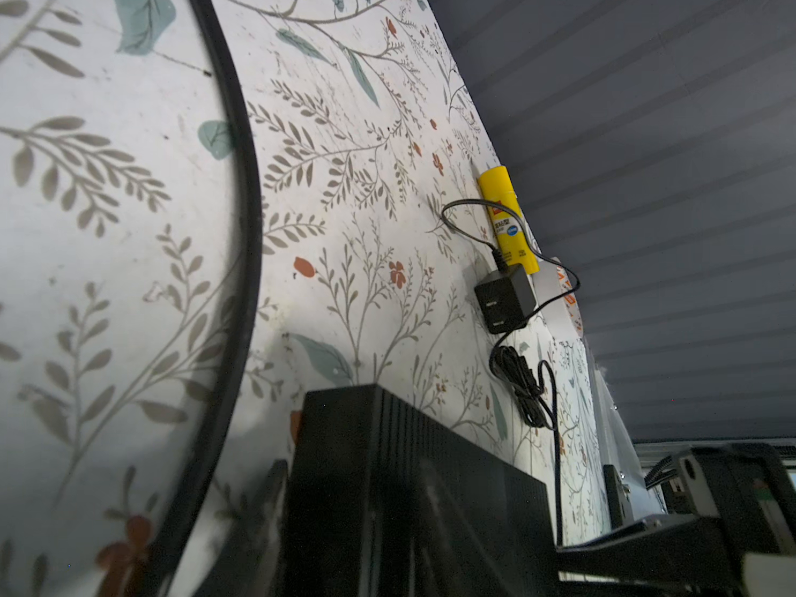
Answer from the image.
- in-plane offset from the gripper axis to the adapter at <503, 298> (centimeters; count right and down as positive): (10.8, 3.6)
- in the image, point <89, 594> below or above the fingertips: below
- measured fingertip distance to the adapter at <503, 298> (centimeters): 19.0
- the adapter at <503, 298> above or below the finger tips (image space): above
